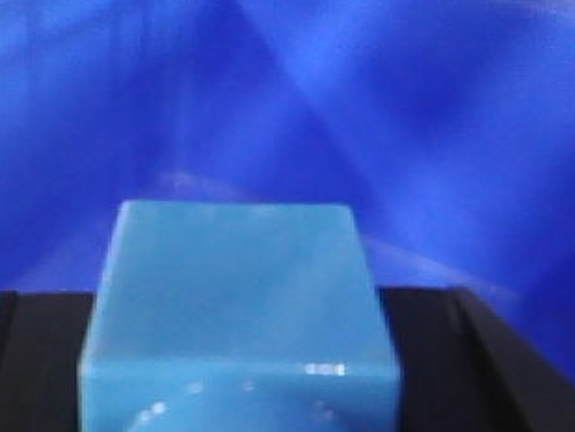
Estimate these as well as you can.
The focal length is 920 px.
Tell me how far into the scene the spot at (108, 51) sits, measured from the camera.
It's 45.2 cm away.
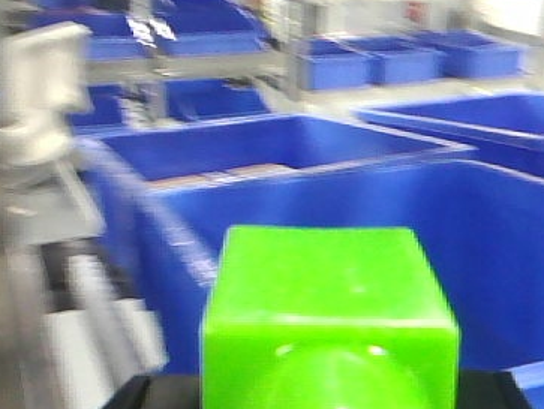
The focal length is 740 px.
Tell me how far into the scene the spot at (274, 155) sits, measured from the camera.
It's 109.8 cm away.
